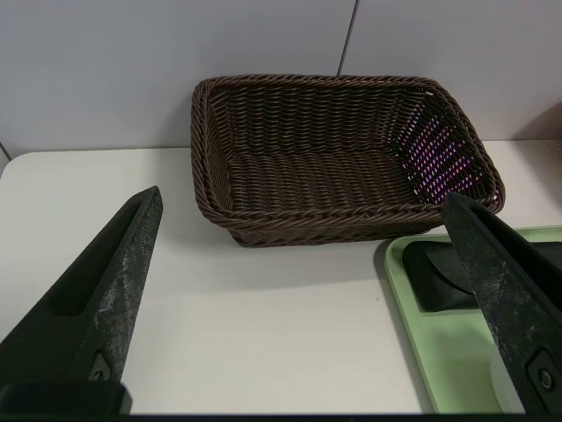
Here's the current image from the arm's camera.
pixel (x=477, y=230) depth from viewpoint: 4.0 inches
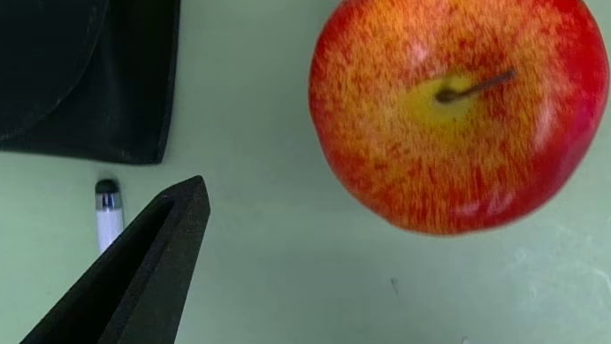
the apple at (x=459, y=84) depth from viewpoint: 5.4 inches
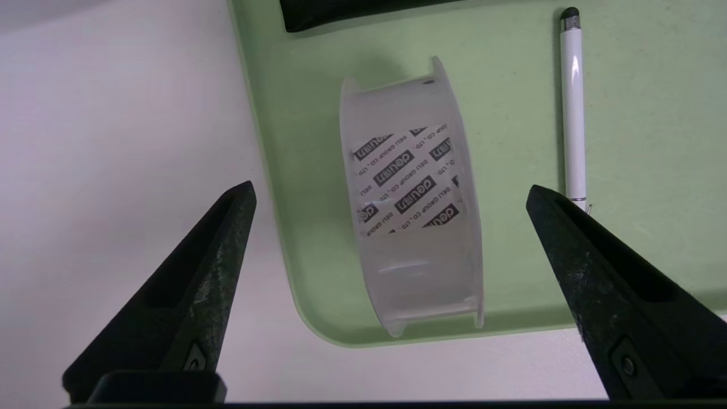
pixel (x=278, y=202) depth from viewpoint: 8.6 inches
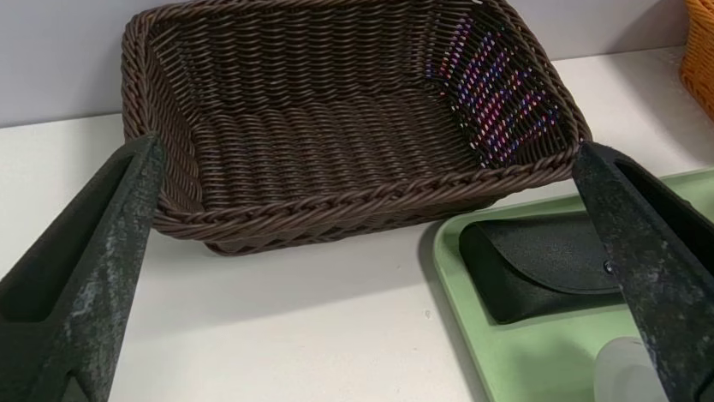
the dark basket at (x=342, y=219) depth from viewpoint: 13.4 inches
